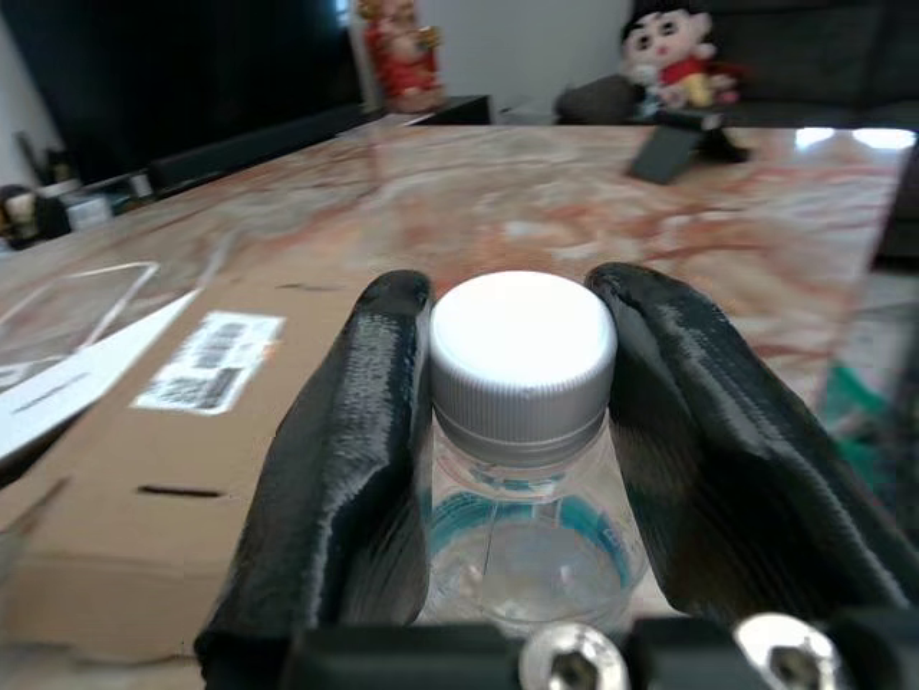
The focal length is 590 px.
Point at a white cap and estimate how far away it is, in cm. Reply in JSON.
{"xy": [521, 338], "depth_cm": 8.0}
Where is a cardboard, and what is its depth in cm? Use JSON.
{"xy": [117, 578], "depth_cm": 22.5}
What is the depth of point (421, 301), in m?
0.083
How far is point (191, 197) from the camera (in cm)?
85.7
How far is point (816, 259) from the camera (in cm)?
40.5
